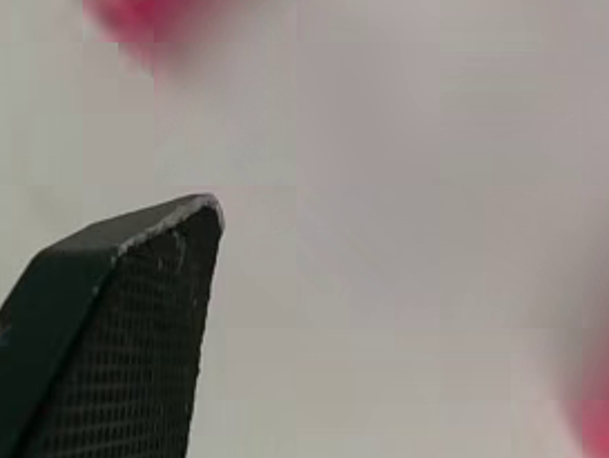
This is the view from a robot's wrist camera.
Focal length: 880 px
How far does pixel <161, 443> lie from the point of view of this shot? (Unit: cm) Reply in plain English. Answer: Pixel <161, 443> has a depth from the camera of 8.4 centimeters.
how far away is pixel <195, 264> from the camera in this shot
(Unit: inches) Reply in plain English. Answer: Pixel <195, 264> lies at roughly 3.8 inches from the camera.
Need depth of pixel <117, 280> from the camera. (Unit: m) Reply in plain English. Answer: From the viewpoint of this photo, pixel <117, 280> is 0.076 meters away.
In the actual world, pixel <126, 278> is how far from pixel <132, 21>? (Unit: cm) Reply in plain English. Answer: In the real scene, pixel <126, 278> and pixel <132, 21> are separated by 15.1 centimeters, point to point.
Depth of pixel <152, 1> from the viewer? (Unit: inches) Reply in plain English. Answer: The range from the camera to pixel <152, 1> is 8.5 inches.
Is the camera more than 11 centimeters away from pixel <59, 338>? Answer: no
